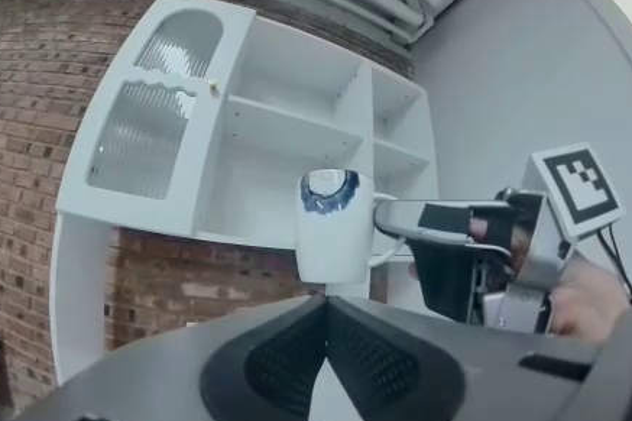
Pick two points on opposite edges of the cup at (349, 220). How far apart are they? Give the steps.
Actual span ≈ 9.7 cm
Edges: (349, 171), (349, 282)
Span in pixels = 282 − 171 = 111 px
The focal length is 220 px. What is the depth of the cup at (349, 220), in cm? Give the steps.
Depth = focal length × actual span ÷ span in pixels = 220 × 9.7 ÷ 111 = 19.2 cm
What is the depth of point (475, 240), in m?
0.133
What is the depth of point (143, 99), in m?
0.378
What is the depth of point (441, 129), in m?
1.127
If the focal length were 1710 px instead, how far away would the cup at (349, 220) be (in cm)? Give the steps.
Depth = focal length × actual span ÷ span in pixels = 1710 × 9.7 ÷ 111 = 149.4 cm
